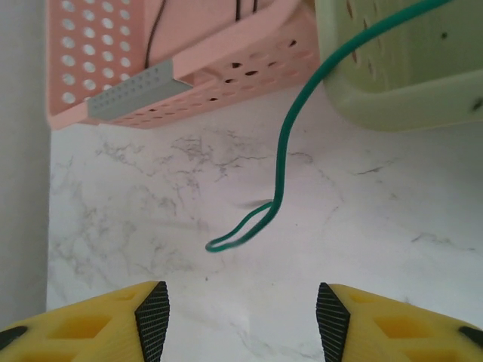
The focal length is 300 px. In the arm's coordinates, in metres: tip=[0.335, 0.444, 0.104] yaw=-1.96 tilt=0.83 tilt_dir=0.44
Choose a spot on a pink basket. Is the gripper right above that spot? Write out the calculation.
Pink basket: pixel (212, 62)
Spot straight below the gripper: (347, 256)
Error right in the picture ≈ -0.022 m
Error up in the picture ≈ 0.086 m
Picture right, in the arm's axes = (cos(yaw), sin(yaw)) = (cos(-1.96), sin(-1.96)) = (-0.379, -0.925)
Picture up, in the arm's axes = (-sin(yaw), cos(yaw)) = (0.925, -0.379)
Move = error right * picture right + error up * picture up = -0.022 * (-0.379, -0.925) + 0.086 * (0.925, -0.379) = (0.088, -0.012) m
Target = tip + move = (0.335, 0.444) + (0.088, -0.012) = (0.423, 0.432) m
Distance to move = sqrt(0.088^2 + (-0.012)^2) = 0.089 m
Lined up (within 0.02 m)? 0.089 >= 0.02, so no
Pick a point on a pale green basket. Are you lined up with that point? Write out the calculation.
Pale green basket: pixel (413, 78)
Spot straight below the gripper: (347, 256)
Error right in the picture ≈ 0.036 m
Error up in the picture ≈ 0.088 m
Picture right, in the arm's axes = (cos(yaw), sin(yaw)) = (cos(-1.96), sin(-1.96)) = (-0.379, -0.925)
Picture up, in the arm's axes = (-sin(yaw), cos(yaw)) = (0.925, -0.379)
Move = error right * picture right + error up * picture up = 0.036 * (-0.379, -0.925) + 0.088 * (0.925, -0.379) = (0.068, -0.067) m
Target = tip + move = (0.335, 0.444) + (0.068, -0.067) = (0.403, 0.377) m
Distance to move = sqrt(0.068^2 + (-0.067)^2) = 0.095 m
Lined up (within 0.02 m)? 0.095 >= 0.02, so no
